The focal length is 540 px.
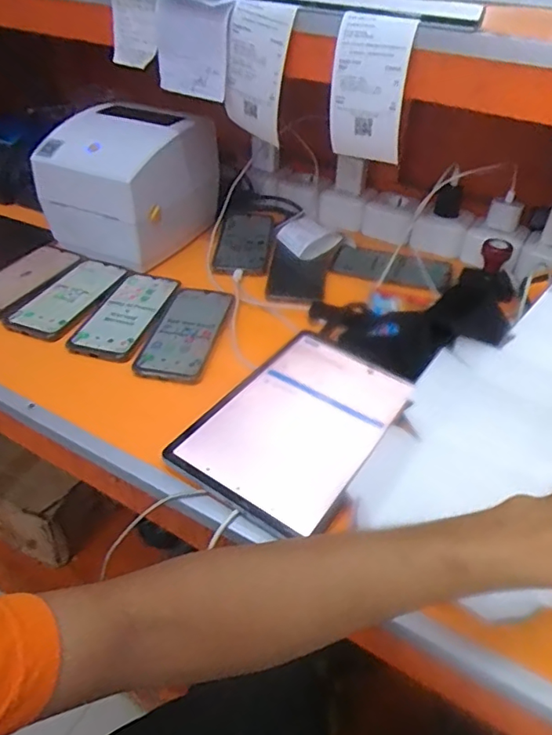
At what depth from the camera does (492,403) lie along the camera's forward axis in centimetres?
57.0

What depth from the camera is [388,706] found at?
0.91 m

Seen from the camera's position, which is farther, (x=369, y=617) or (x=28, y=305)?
(x=28, y=305)

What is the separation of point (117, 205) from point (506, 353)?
1.769ft

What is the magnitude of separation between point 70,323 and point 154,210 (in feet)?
0.61

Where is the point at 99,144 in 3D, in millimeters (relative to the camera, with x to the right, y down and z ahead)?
(-226, -286, 688)

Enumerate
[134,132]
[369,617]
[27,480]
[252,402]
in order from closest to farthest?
[369,617] → [252,402] → [134,132] → [27,480]

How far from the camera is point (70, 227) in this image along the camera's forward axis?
755 mm

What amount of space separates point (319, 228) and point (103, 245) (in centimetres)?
30.6

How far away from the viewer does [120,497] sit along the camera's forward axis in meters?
0.55

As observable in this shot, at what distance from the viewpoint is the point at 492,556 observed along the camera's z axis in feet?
0.96

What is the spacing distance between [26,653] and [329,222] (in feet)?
2.42

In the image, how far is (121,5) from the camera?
0.63 meters

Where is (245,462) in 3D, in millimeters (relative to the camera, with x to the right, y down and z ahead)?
(-28, 89, 500)

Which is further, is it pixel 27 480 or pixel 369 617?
pixel 27 480

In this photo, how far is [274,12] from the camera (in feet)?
1.88

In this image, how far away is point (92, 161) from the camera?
0.69 meters

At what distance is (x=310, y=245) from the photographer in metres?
0.77

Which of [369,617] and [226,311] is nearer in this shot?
[369,617]

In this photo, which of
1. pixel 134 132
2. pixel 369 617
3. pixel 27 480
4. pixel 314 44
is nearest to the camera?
pixel 369 617

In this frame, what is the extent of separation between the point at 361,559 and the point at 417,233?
25.06 inches

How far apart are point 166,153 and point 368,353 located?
37.1 cm

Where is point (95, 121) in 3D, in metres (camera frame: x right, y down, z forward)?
(-0.244, -0.332, 0.725)
